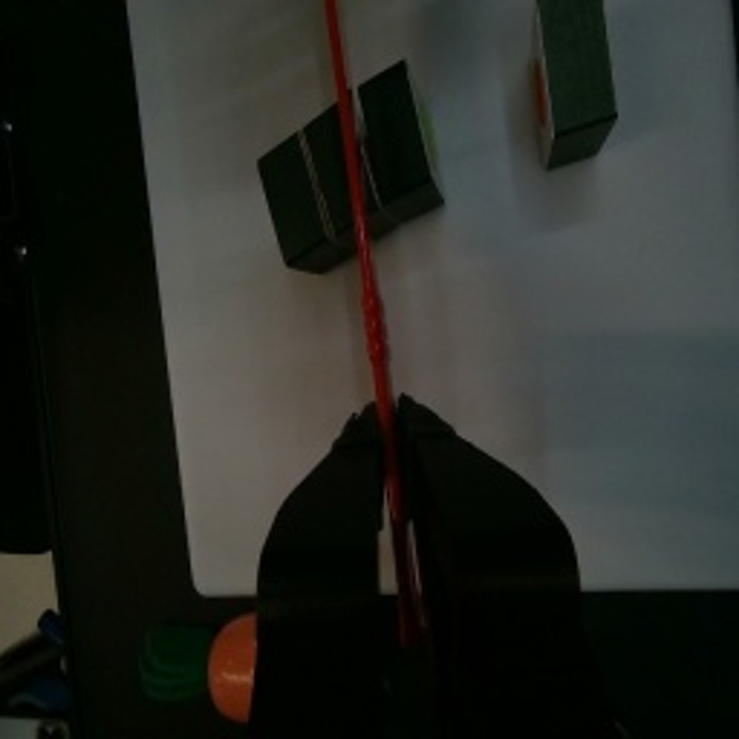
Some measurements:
**Question:** Relative to the camera, is the spot at pixel 630,394 nearer than the spot at pixel 564,33?
**Answer:** No

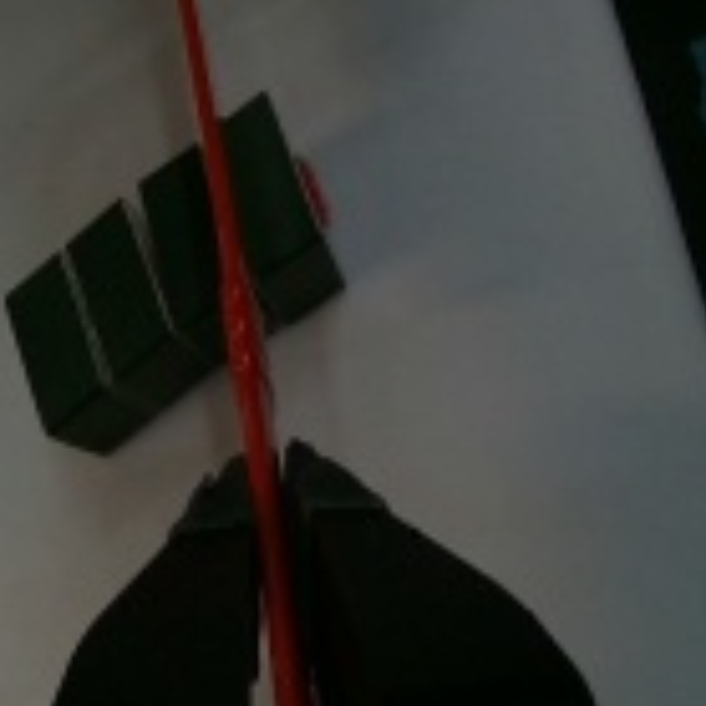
**Question:** Relative to the camera, is the spot at pixel 353,601 nearer than the spot at pixel 647,175?
**Answer:** Yes

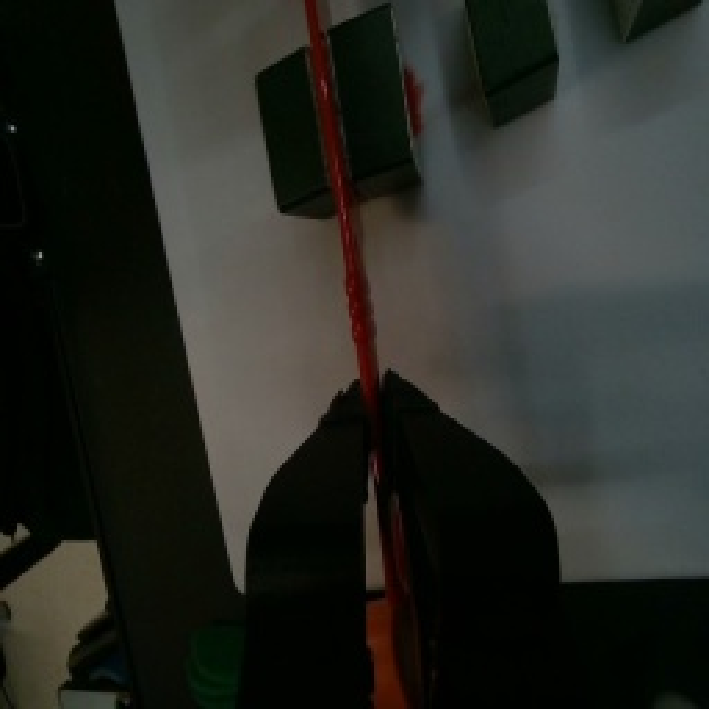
**Question:** Relative to the camera, is the spot at pixel 162,544 nearer than the spot at pixel 303,472?
**Answer:** No

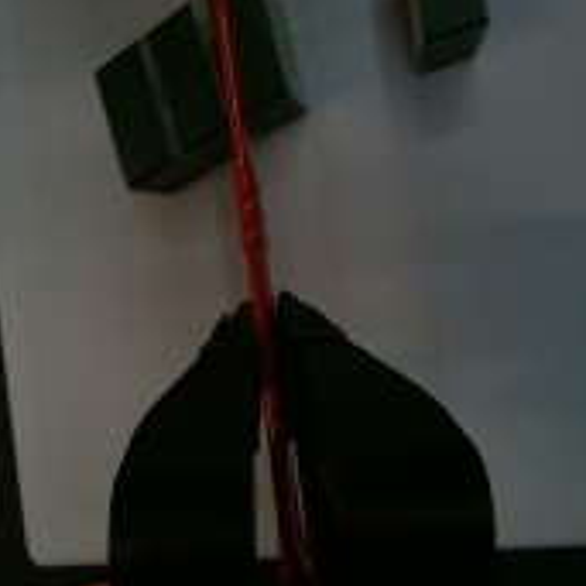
**Question:** Relative to the camera, is the spot at pixel 77,392 nearer than the spot at pixel 481,142?
**Answer:** No

